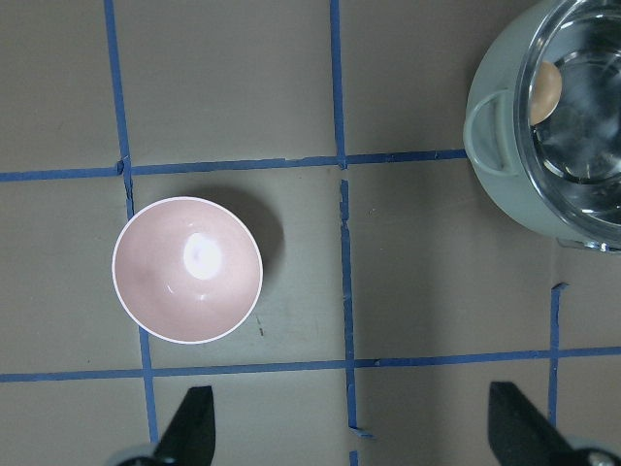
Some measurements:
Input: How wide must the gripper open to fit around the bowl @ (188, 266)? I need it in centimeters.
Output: 14.9 cm.
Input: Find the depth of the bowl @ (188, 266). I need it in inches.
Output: 19.9 in.
